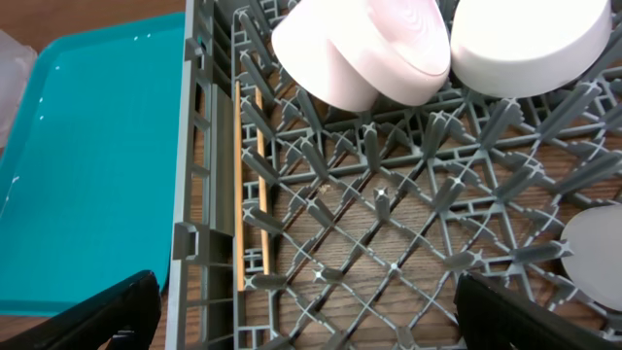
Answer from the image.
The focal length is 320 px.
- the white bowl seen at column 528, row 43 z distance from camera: 22.9cm.
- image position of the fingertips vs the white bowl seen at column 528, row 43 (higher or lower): Lower.
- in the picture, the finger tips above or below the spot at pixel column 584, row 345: Above.
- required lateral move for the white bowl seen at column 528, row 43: Right.
